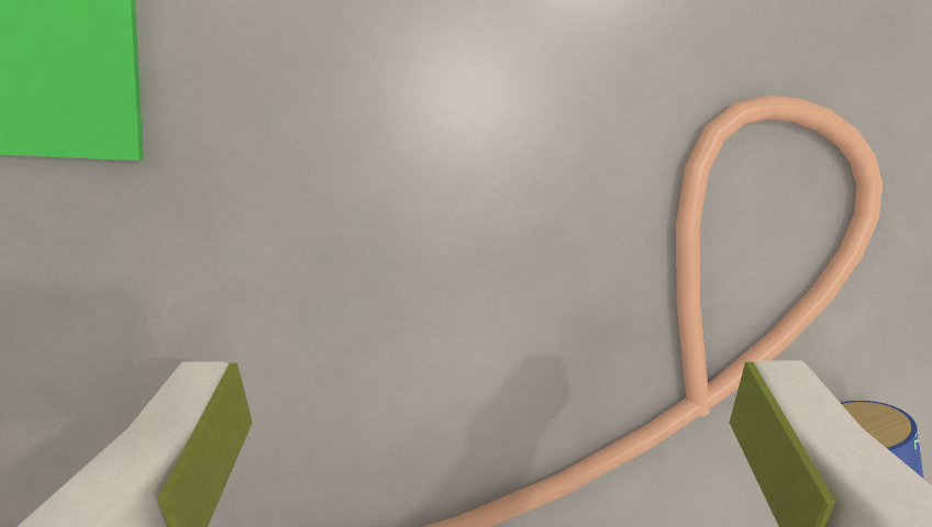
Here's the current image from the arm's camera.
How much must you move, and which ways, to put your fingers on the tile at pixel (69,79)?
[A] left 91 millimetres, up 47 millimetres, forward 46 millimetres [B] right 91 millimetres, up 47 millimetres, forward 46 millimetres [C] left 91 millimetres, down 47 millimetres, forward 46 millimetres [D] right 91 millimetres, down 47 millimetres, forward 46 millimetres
[A]

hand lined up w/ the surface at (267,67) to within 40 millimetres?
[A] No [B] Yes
[A]

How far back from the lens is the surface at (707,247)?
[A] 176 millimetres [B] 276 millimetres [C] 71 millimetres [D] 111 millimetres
[A]

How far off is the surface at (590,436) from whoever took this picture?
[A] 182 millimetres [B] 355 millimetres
[A]

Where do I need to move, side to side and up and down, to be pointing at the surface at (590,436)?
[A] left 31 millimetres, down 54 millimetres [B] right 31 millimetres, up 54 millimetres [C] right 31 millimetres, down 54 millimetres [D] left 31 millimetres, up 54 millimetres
[C]

